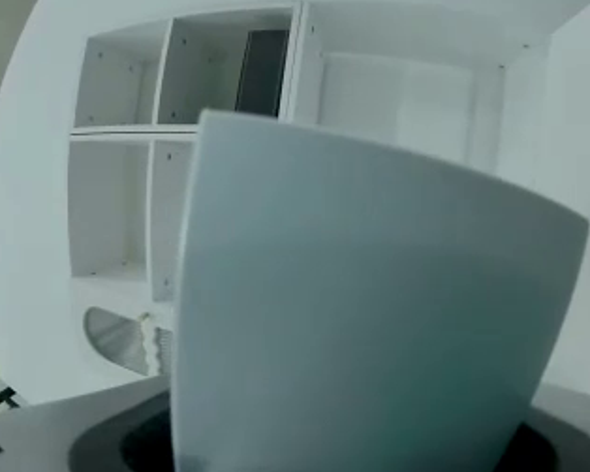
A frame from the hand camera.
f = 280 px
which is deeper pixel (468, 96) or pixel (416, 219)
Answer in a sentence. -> For pixel (468, 96) versus pixel (416, 219), the deeper object is pixel (468, 96).
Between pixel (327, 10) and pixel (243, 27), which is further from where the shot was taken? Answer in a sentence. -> Of pixel (243, 27) and pixel (327, 10), the camera is farther from pixel (243, 27).
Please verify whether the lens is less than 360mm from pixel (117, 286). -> no
